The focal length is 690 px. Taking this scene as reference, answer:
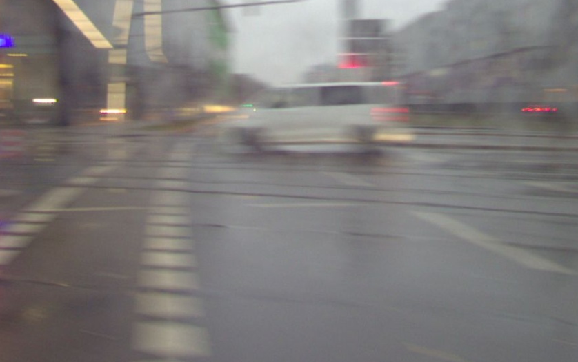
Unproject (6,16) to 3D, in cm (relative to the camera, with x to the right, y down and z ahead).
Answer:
(-1644, -927, 3868)

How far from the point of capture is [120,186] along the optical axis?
12.0 m

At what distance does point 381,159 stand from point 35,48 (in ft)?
90.2

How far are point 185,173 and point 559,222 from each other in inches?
300

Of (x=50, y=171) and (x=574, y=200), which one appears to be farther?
(x=50, y=171)

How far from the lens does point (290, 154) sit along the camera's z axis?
1908 centimetres

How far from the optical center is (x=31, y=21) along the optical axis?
40.7m

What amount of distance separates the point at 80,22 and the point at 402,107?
25693 mm

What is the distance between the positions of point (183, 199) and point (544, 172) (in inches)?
310

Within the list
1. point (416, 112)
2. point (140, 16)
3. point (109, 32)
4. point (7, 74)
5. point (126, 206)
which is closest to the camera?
point (126, 206)

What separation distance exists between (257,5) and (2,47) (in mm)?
17192

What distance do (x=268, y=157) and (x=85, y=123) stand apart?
24137 mm

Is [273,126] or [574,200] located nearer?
[574,200]

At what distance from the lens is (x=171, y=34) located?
38588 mm

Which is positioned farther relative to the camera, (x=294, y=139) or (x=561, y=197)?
(x=294, y=139)

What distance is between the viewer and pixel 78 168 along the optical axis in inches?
618

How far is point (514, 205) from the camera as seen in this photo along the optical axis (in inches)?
365

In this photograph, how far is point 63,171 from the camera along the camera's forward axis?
1458 cm

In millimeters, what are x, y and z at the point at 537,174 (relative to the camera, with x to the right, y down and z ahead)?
(4883, -156, 13815)

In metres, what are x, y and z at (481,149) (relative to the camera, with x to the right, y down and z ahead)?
(5.59, -0.92, 20.38)

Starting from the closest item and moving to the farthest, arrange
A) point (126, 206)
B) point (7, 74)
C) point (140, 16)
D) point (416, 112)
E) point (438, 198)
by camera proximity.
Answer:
point (126, 206)
point (438, 198)
point (416, 112)
point (140, 16)
point (7, 74)

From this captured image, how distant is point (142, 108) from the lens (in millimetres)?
57892

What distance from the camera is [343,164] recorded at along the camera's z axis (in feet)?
61.1
